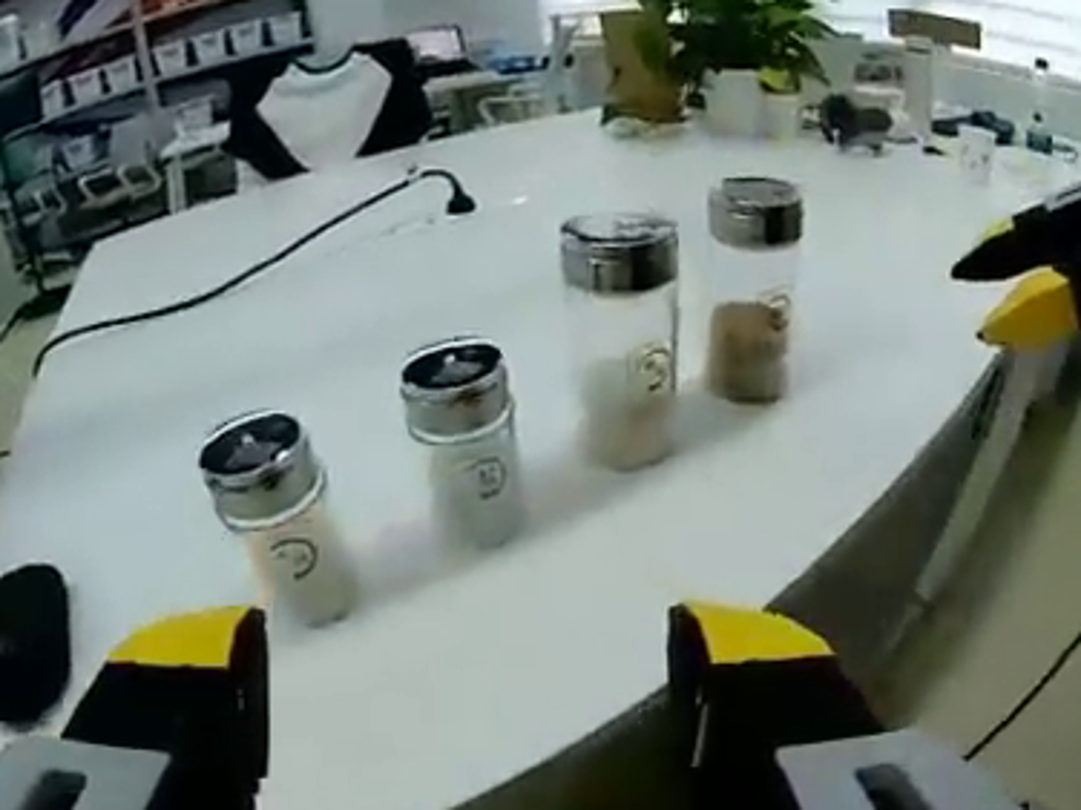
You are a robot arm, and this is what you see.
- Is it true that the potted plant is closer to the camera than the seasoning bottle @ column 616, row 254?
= no
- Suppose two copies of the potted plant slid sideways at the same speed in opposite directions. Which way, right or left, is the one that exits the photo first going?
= right
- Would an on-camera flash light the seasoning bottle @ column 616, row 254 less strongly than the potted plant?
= no
